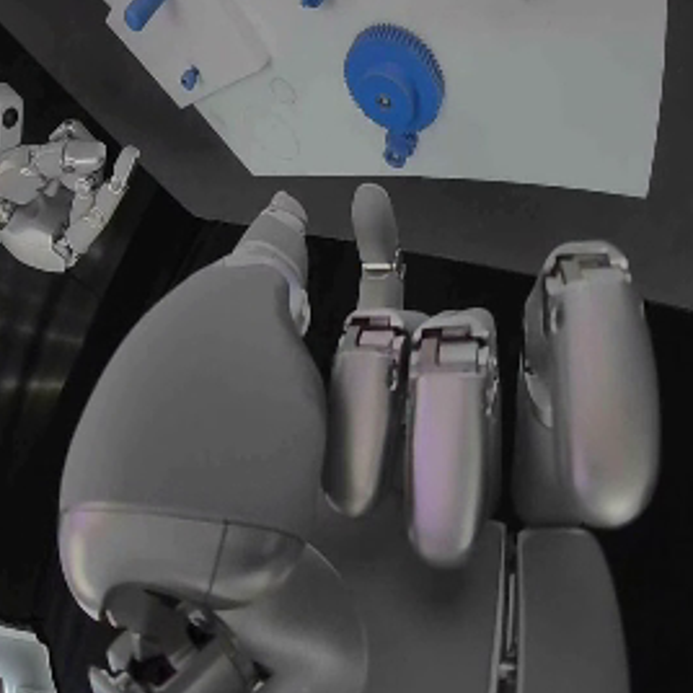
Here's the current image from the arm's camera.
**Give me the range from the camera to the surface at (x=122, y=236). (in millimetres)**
I'd say 1139 millimetres.

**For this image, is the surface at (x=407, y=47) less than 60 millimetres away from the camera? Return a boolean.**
false

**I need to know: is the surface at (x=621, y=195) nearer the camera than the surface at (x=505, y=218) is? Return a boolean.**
true

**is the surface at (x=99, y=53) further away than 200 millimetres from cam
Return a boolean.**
true

